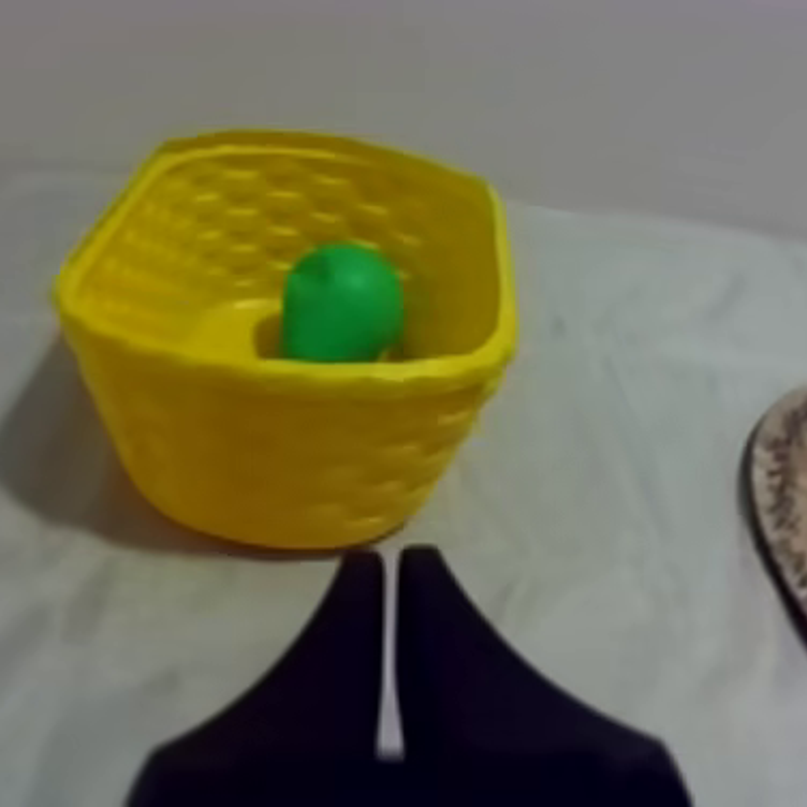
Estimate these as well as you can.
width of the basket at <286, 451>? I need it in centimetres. 18.4 centimetres.
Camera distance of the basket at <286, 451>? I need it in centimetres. 31.7 centimetres.
